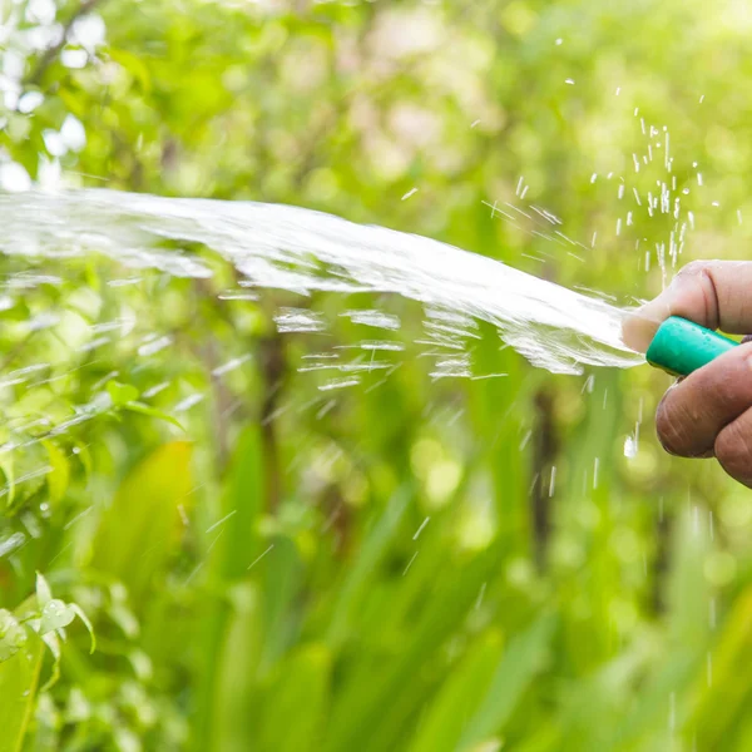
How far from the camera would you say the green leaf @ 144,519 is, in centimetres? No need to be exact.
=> Somewhere near 87 cm.
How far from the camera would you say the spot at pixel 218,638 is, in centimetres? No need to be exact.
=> Somewhere near 93 cm.
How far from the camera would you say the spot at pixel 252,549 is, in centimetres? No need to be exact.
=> Somewhere near 99 cm.
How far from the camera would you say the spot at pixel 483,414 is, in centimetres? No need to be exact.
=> Somewhere near 114 cm.
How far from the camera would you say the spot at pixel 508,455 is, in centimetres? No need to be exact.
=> Somewhere near 115 cm.
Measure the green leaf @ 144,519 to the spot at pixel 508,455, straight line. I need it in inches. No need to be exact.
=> Roughly 15 in in a straight line.
